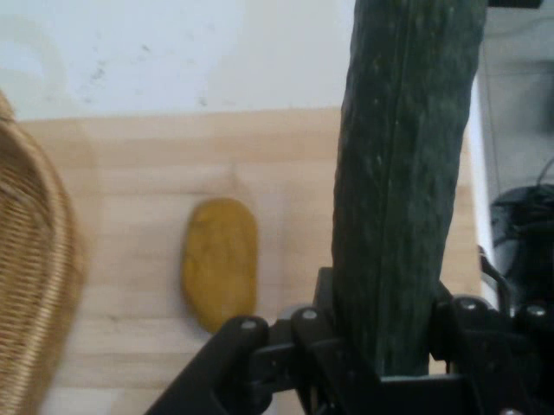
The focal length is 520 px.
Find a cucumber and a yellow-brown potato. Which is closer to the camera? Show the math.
Cucumber: at (402, 189), depth ≈ 13.0 cm
Yellow-brown potato: at (220, 261), depth ≈ 33.8 cm
Compare the depths: 13.0 < 33.8
Answer: cucumber
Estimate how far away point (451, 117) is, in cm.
12.8
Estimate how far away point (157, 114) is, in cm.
43.9
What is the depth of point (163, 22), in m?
0.468
